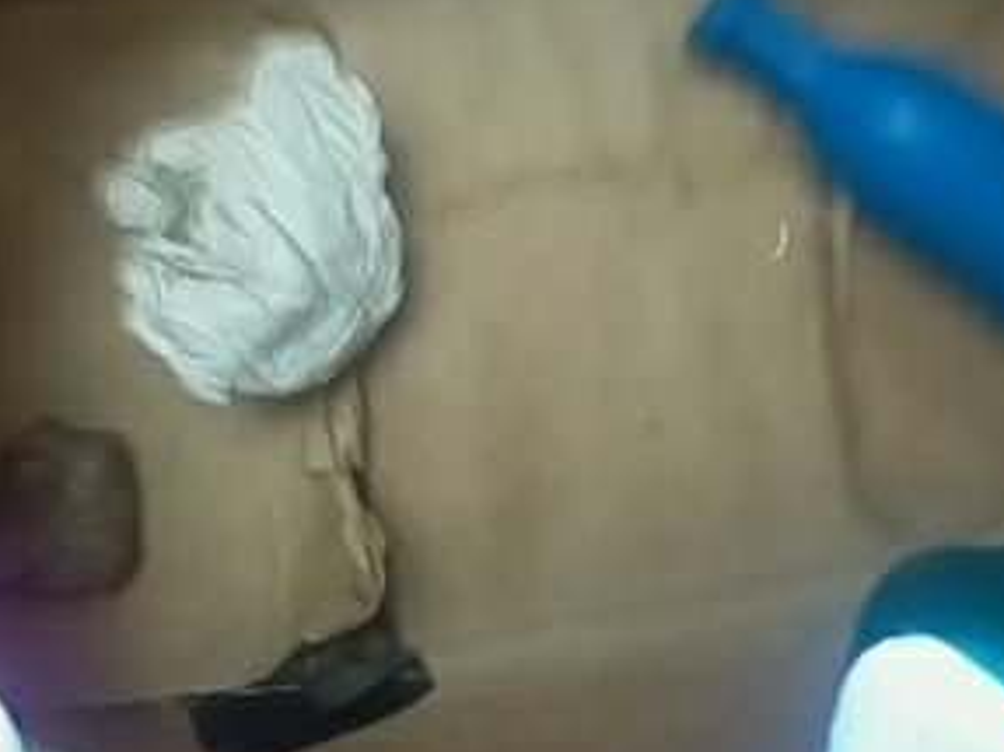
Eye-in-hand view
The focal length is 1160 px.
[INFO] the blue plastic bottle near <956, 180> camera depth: 21.1 cm.
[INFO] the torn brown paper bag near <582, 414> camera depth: 23.9 cm.
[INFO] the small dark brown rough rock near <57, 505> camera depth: 22.8 cm.
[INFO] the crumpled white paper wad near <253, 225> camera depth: 19.8 cm.
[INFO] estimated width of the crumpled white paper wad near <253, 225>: 5.7 cm.
